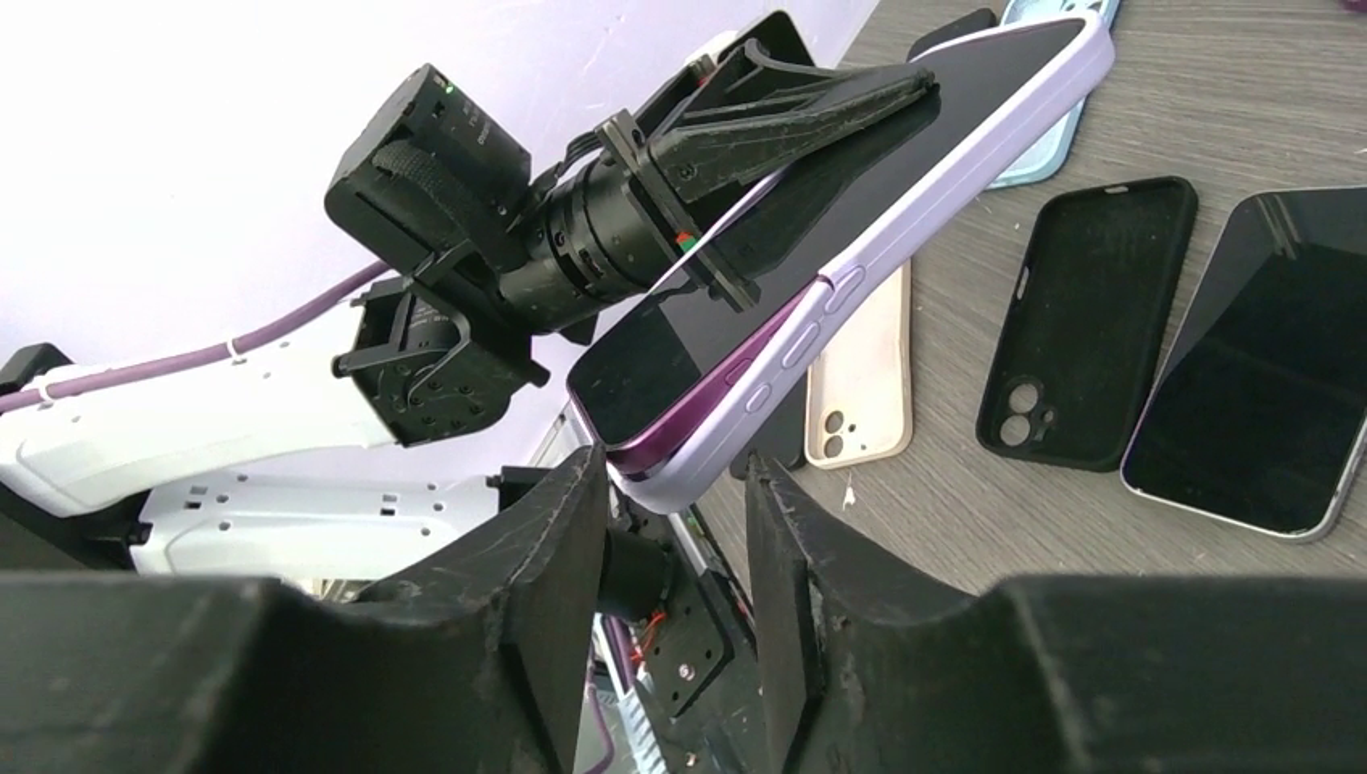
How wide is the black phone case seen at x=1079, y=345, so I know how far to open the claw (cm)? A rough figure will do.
8
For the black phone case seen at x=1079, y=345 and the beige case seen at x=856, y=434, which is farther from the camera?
beige case
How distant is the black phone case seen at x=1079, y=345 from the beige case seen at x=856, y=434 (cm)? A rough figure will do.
14
